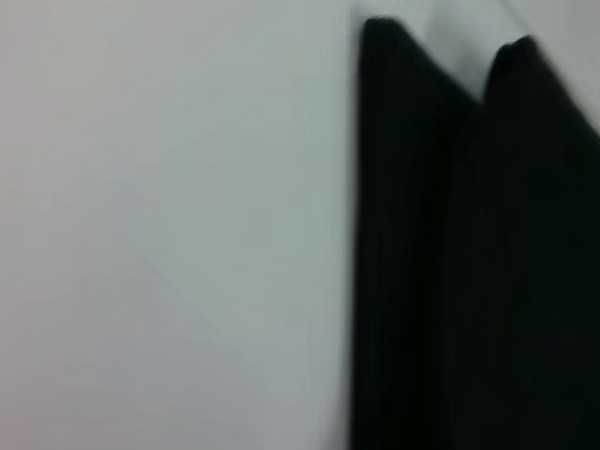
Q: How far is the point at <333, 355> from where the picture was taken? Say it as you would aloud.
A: twenty-one centimetres
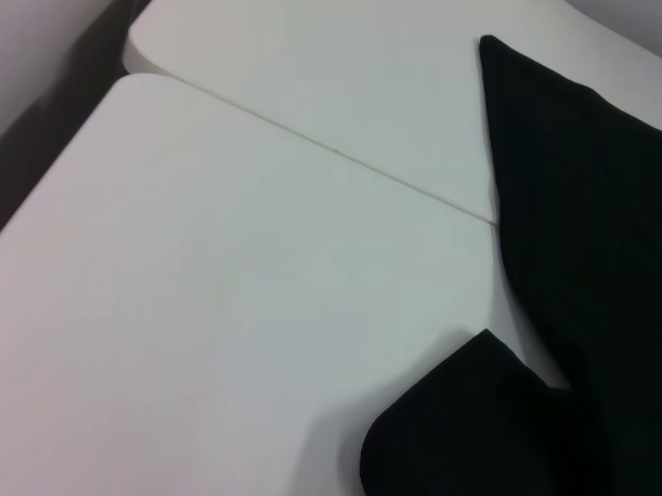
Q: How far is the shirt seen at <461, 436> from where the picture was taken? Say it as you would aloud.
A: twenty-eight centimetres
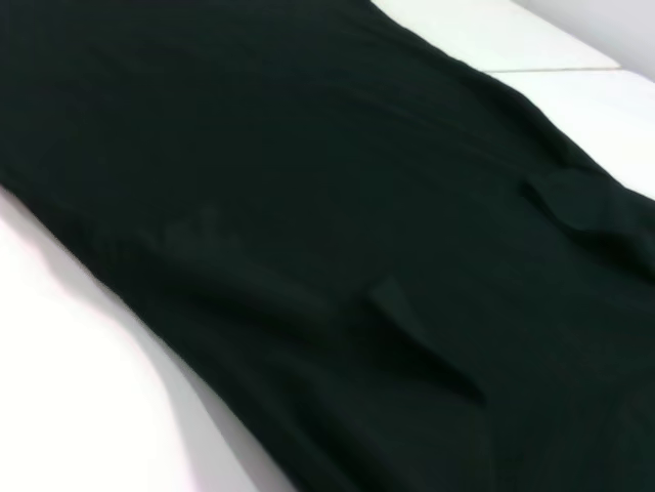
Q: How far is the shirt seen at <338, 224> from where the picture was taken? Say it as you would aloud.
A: forty centimetres
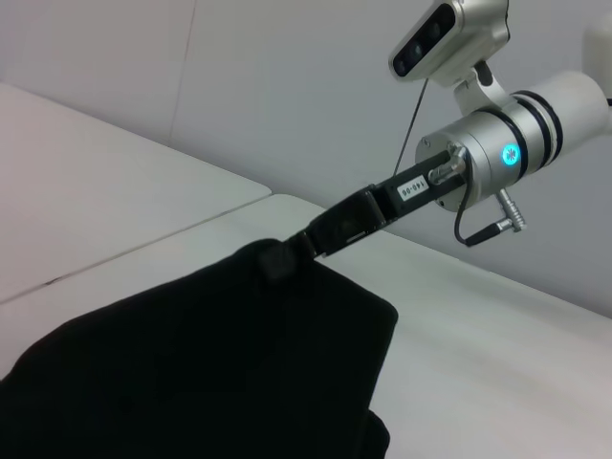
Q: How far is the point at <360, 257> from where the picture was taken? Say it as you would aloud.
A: seventy-five centimetres
